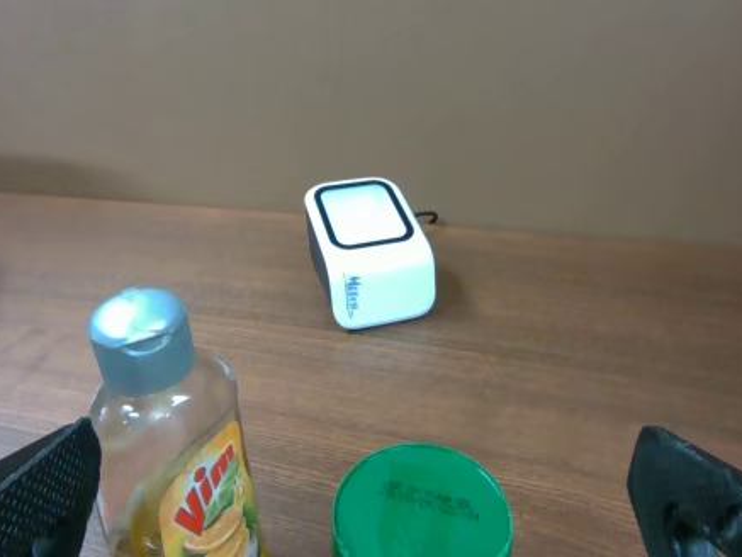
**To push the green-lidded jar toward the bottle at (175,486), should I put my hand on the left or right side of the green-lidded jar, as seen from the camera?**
right

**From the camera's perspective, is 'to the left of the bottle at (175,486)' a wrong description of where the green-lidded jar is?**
yes

